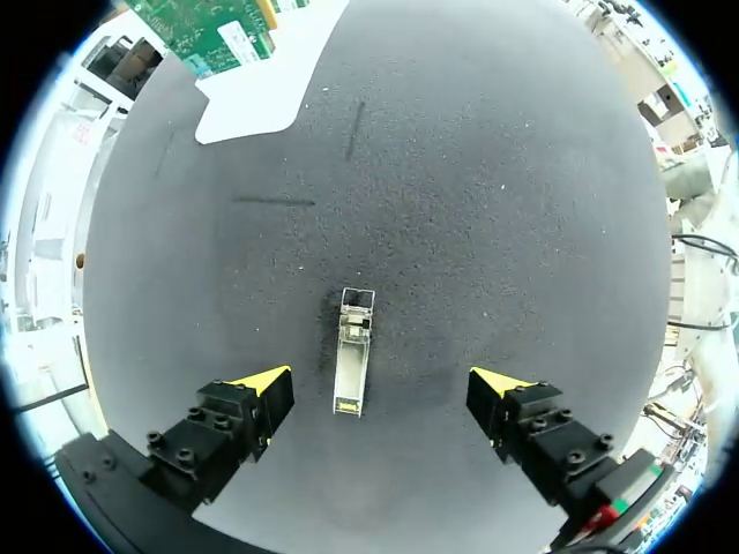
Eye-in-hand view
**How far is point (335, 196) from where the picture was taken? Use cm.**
About 11.4 centimetres.

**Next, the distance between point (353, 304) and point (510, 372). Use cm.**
About 9.1 centimetres.

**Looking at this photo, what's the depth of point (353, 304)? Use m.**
About 0.112 metres.

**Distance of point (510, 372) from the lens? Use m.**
About 0.111 metres.

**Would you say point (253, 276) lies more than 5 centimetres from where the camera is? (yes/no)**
Yes.

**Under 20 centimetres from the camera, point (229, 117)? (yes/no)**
Yes.

